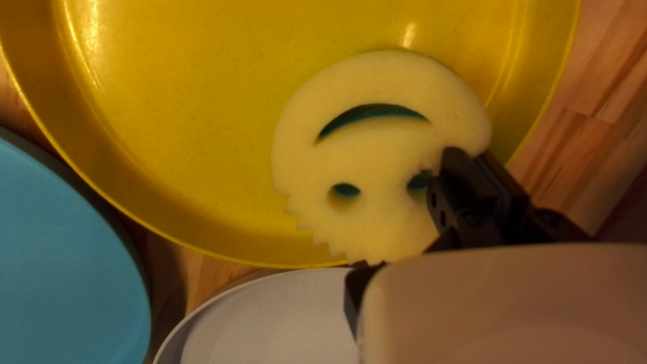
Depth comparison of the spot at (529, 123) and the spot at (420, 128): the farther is the spot at (529, 123).
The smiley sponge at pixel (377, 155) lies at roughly 15 cm from the camera.
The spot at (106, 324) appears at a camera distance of 25 cm.
